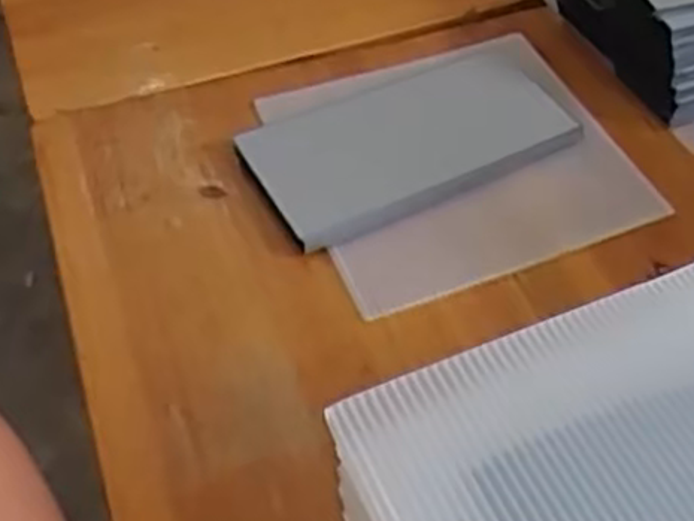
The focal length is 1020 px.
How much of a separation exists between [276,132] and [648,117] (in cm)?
19.4

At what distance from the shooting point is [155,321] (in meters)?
0.45

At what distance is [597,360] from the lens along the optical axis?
0.31m

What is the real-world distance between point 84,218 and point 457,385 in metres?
0.25

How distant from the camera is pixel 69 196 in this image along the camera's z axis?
0.51m

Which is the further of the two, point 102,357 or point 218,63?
point 218,63

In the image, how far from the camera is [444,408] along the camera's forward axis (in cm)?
30.0

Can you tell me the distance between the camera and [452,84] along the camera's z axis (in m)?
0.54

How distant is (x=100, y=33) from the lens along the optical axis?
1.971 feet

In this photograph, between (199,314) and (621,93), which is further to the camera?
(621,93)

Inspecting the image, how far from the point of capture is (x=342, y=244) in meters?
0.47

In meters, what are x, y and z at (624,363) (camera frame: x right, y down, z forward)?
(0.085, 0.032, 0.309)

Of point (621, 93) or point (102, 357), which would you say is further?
point (621, 93)

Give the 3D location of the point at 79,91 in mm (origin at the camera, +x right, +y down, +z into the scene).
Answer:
(-139, -91, 561)

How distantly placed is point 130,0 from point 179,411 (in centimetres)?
30.6

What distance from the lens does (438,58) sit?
56.5 centimetres

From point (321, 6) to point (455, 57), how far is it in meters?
0.09

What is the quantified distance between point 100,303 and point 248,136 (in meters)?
0.11

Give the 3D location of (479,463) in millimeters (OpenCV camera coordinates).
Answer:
(38, 56, 290)

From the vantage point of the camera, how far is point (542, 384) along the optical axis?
0.30 m

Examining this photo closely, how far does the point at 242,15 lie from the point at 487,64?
154mm
